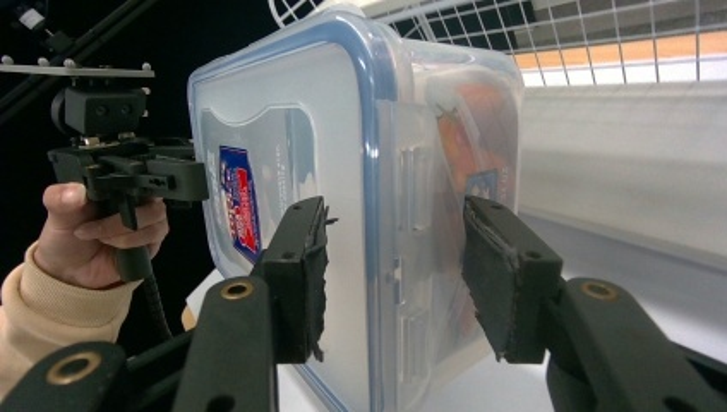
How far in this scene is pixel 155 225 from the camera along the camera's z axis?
10.97 inches

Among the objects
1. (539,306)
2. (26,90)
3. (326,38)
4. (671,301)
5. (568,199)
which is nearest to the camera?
(539,306)

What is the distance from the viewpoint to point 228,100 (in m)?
0.198

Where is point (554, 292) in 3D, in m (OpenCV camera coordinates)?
(0.038, 0.017, 0.073)

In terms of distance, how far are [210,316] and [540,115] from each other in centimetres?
39.3

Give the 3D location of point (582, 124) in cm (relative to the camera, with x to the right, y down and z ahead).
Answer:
(20.2, -7.6, 34.0)

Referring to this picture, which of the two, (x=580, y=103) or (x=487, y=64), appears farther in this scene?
(x=580, y=103)

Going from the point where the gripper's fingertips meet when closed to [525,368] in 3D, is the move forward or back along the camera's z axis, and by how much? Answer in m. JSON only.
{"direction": "forward", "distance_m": 0.130}

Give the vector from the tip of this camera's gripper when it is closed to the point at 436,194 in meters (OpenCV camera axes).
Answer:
(0.010, -0.011, -0.017)

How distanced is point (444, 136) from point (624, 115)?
311mm

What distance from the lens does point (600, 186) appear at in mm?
285

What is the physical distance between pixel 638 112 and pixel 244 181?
325 mm

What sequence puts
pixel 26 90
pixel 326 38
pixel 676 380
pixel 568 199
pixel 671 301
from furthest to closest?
pixel 26 90 → pixel 568 199 → pixel 671 301 → pixel 326 38 → pixel 676 380

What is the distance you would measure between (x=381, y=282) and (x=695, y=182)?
0.271 meters

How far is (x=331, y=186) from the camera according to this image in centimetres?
11.2

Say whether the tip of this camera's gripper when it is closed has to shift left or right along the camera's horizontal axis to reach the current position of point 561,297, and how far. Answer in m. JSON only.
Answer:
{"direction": "right", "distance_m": 0.029}

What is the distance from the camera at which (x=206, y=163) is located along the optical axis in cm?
24.6

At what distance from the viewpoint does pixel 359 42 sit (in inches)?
3.34

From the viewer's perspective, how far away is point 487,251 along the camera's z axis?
8.6 centimetres

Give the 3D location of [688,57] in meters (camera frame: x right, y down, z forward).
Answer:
(0.275, -0.126, 0.312)

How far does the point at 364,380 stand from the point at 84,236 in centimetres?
24.7

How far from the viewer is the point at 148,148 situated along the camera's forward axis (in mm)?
282

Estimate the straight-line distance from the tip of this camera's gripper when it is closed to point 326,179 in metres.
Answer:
0.026

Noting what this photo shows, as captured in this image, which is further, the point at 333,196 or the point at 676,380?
the point at 333,196

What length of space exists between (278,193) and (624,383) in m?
0.142

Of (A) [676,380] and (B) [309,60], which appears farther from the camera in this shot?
(B) [309,60]

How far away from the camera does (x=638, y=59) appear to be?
341 mm
